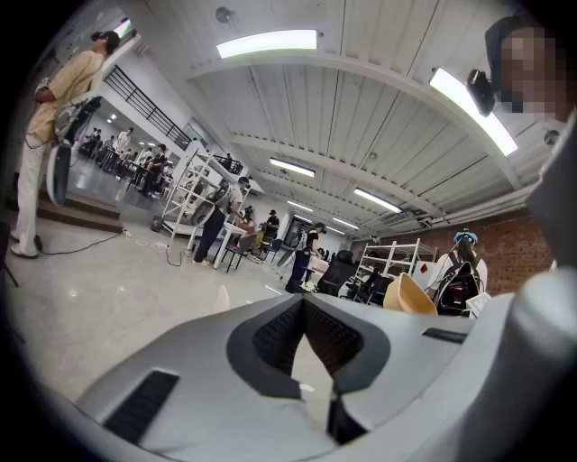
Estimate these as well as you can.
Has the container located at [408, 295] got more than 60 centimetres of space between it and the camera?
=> No
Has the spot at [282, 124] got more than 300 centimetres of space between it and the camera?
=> No
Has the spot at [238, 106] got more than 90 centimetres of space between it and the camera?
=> Yes
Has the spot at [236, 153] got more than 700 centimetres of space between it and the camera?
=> No
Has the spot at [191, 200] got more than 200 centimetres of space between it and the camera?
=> Yes
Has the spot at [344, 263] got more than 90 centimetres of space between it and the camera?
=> Yes
